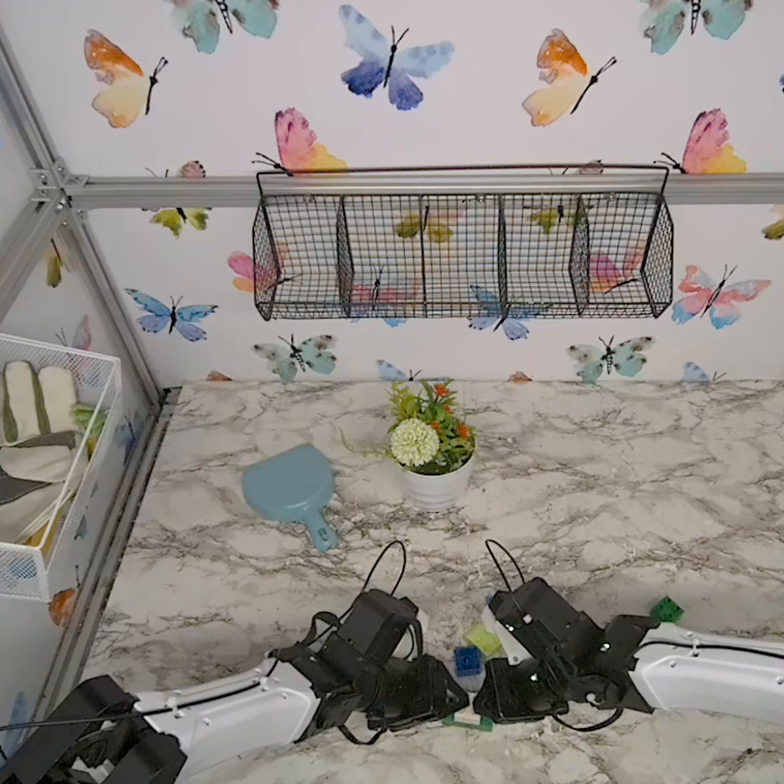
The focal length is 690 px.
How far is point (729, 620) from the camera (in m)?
0.96
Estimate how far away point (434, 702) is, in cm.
75.5
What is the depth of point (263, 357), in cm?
122.2
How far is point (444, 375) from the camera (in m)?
1.26
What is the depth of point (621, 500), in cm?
109.1
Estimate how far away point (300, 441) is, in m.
1.17
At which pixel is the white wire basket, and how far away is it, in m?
(33, 425), 0.798 m
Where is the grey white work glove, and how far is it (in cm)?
(24, 452), 76.7 cm
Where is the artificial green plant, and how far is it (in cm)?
(426, 434), 93.3 cm
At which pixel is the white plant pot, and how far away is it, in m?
(432, 492), 1.034 m
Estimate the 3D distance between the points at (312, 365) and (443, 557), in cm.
44.8
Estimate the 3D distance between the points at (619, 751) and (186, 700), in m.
0.56
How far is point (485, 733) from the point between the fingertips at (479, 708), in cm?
4.3
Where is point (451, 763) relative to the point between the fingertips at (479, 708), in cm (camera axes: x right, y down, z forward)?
-3.5, 6.5, -0.5
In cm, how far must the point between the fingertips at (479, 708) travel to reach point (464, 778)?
8.3
